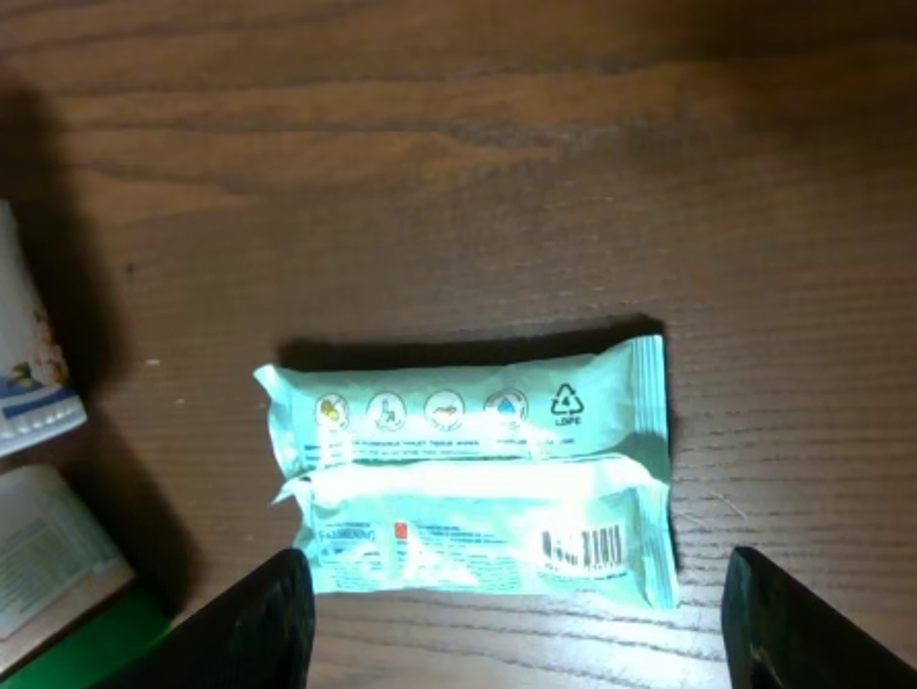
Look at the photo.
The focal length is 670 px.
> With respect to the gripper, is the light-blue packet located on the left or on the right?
left
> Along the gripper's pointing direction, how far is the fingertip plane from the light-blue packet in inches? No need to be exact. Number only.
4
